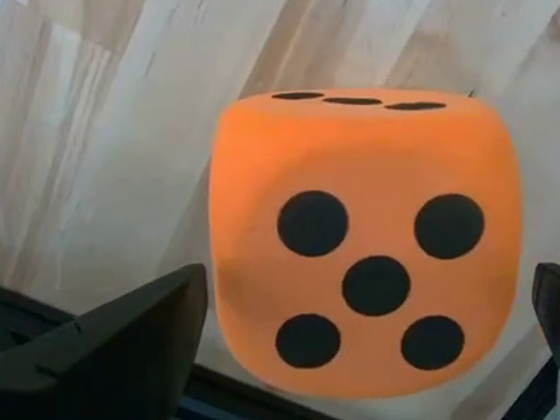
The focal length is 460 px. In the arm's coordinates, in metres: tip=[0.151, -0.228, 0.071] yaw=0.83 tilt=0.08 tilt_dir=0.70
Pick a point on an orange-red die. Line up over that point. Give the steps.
Orange-red die: at (362, 237)
Going straight down, the gripper lands at: (372, 275)
Error right in the picture ≈ -0.002 m
Error up in the picture ≈ 0.010 m
Picture right, in the arm's axes = (cos(yaw), sin(yaw)) = (cos(0.83), sin(0.83)) = (0.675, 0.738)
Picture up, in the arm's axes = (-sin(yaw), cos(yaw)) = (-0.738, 0.675)
Move = error right × picture right + error up × picture up = -0.002 × (0.675, 0.738) + 0.010 × (-0.738, 0.675) = (-0.009, 0.005) m
New position = tip + move = (0.151, -0.228) + (-0.009, 0.005) = (0.142, -0.223) m
Distance to move = √((-0.009)² + 0.005²) = 0.010 m
Lined up before moving (within 0.02 m)? 0.010 < 0.02, so yes
